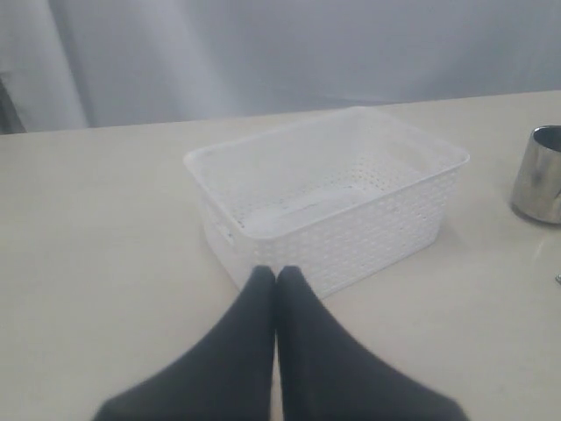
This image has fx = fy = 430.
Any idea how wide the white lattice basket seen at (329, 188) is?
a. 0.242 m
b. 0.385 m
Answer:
a.
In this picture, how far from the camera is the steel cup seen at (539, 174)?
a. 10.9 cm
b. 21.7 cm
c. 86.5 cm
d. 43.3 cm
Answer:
d.
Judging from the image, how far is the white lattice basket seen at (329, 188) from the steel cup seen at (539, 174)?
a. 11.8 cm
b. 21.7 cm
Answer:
b.
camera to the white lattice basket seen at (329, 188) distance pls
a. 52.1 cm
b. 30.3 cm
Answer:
a.
